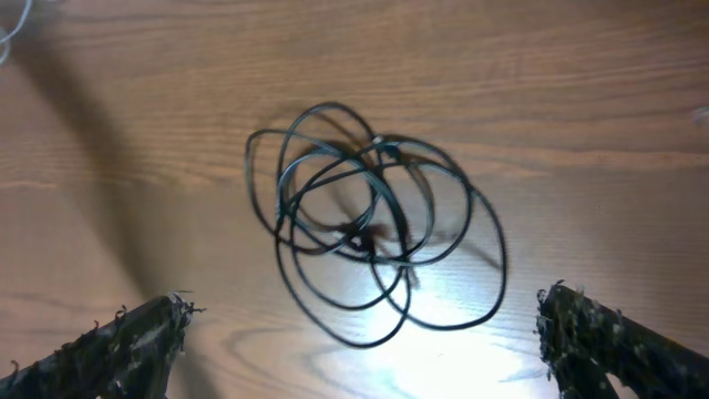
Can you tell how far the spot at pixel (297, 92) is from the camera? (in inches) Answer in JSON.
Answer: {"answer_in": 15.6}
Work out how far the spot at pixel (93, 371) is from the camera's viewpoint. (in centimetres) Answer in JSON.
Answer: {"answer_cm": 6.5}
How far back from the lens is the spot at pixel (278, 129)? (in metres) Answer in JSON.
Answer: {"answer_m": 0.409}
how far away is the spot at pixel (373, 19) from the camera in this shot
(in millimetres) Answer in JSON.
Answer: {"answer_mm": 359}
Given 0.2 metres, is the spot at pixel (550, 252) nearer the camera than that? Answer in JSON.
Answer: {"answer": false}
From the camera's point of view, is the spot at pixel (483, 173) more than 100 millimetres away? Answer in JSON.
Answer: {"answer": true}
